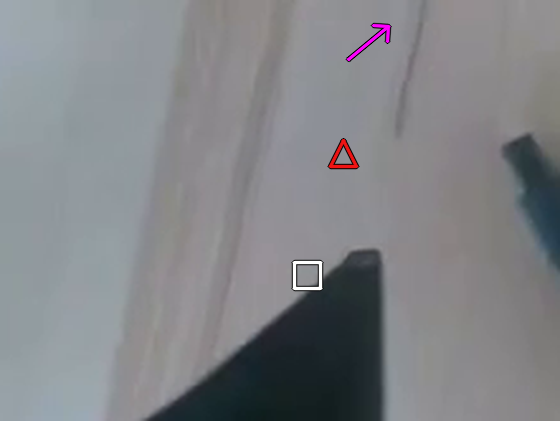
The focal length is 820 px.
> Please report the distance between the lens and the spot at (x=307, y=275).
16.7 centimetres
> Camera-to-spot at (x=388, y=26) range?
15.5 centimetres
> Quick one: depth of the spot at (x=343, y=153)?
16.1 centimetres
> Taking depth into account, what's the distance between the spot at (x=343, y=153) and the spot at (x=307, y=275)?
2.6 centimetres
